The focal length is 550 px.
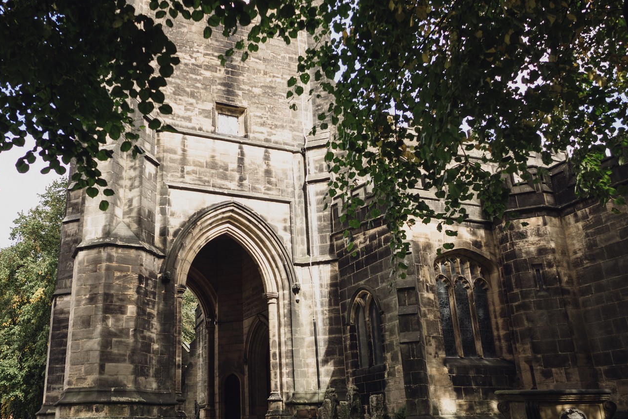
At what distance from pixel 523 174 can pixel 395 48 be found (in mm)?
2371

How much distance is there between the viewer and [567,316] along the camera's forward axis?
12652mm

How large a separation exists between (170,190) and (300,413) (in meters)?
7.14

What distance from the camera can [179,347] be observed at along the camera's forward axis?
552 inches

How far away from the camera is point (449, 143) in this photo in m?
6.50

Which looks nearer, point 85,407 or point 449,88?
point 449,88

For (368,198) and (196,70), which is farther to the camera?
(196,70)

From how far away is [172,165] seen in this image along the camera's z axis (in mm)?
15808

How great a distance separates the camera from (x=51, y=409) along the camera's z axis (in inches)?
549

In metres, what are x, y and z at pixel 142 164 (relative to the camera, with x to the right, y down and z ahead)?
(-4.57, -1.20, 14.46)

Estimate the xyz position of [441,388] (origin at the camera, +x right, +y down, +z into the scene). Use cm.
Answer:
(279, 394, 1212)

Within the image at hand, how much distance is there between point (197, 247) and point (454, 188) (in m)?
9.79

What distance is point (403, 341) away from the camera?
12.2 meters

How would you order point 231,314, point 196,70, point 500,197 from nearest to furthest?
point 500,197
point 196,70
point 231,314

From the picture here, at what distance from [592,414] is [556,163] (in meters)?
9.19

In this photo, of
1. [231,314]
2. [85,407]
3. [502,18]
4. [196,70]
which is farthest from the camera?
[231,314]

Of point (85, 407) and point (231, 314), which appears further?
point (231, 314)

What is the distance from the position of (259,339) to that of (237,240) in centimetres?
501

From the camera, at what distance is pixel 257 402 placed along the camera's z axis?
19272mm

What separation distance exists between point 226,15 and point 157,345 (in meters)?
10.3

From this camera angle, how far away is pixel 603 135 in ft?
26.9

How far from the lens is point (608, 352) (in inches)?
478

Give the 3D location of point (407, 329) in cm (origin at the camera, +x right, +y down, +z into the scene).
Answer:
(209, 269, 1231)
